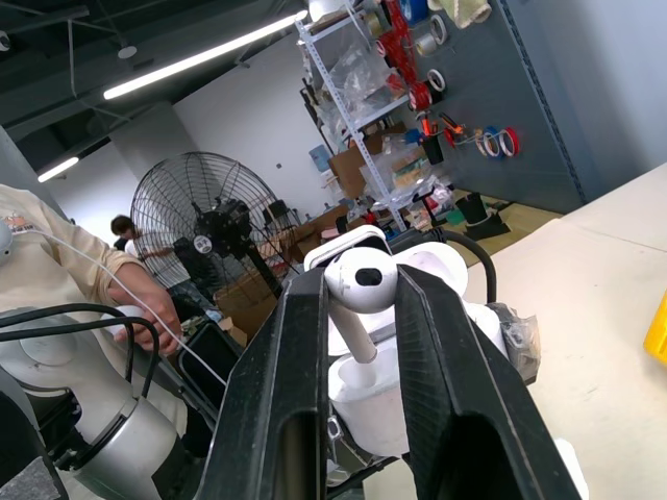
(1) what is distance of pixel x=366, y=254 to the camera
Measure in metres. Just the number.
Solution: 0.102
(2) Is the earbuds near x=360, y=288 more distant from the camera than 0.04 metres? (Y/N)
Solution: Y.
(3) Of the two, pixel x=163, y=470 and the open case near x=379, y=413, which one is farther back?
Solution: pixel x=163, y=470
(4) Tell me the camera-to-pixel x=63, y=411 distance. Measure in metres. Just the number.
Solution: 0.249
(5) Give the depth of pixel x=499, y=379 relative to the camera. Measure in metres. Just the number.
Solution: 0.062
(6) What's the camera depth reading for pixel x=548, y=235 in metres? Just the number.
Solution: 0.655
